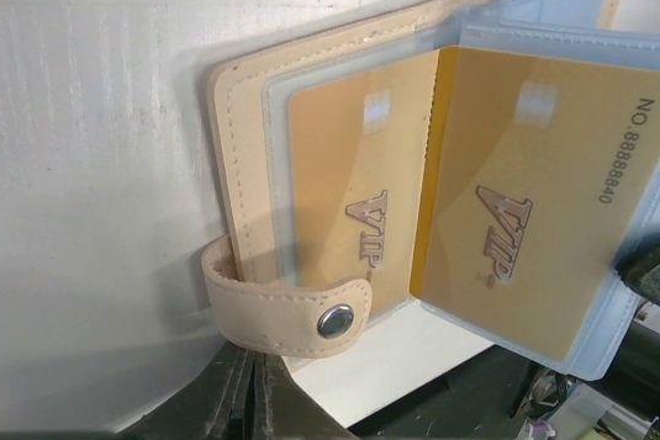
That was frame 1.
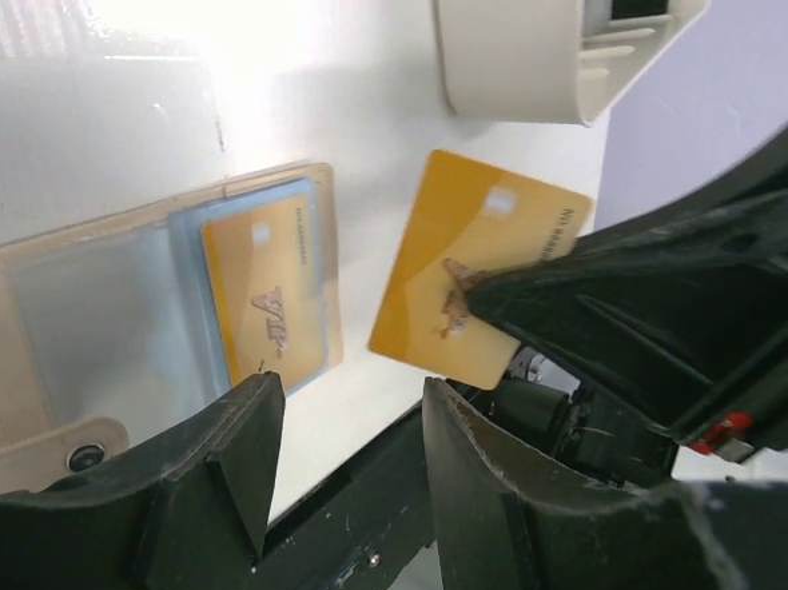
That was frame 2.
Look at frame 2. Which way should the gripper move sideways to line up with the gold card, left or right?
left
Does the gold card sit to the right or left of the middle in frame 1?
right
